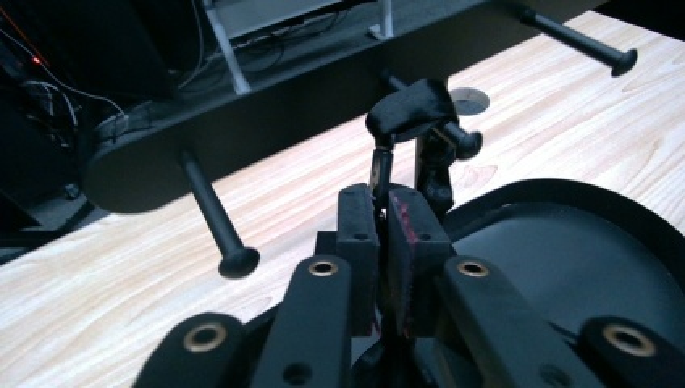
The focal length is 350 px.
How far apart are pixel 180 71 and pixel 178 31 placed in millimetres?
204

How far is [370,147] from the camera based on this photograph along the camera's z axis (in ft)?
1.174

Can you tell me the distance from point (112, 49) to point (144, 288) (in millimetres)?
1392

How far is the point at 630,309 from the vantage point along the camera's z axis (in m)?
0.228

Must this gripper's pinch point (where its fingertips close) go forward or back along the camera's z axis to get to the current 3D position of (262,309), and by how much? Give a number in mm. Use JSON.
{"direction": "forward", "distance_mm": 154}

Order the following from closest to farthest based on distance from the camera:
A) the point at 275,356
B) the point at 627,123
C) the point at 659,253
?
the point at 275,356 < the point at 659,253 < the point at 627,123

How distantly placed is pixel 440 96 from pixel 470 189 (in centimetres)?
24.0

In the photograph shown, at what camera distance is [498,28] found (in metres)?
0.128

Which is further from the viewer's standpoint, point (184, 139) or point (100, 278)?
point (100, 278)

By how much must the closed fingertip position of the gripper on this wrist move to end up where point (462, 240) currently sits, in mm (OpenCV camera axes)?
(85, 30, 163)

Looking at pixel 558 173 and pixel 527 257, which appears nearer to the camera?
pixel 527 257

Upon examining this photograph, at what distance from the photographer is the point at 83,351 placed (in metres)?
0.265

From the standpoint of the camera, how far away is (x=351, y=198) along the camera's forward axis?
9.9cm

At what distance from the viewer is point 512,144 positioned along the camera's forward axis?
13.14 inches

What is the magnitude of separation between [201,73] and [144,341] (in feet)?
5.573

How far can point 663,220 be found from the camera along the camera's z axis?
231 millimetres

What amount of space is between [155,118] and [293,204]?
57.63 inches

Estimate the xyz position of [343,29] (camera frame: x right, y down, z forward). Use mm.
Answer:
(12, -840, 1792)

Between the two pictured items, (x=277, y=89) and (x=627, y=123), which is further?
(x=627, y=123)

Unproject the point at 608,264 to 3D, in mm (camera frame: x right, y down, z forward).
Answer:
(191, 51, 248)

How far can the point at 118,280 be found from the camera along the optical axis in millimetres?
300

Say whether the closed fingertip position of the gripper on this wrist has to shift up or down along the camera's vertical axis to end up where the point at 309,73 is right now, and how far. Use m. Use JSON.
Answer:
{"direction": "up", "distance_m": 0.041}

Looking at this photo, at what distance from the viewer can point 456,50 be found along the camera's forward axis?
0.124m

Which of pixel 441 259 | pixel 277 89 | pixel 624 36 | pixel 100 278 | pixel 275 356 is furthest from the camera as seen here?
pixel 624 36

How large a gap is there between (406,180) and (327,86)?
0.756ft

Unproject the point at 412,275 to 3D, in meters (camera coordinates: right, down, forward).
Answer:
(0.016, 0.018, 0.076)

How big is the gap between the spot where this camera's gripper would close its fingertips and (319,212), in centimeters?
20.7
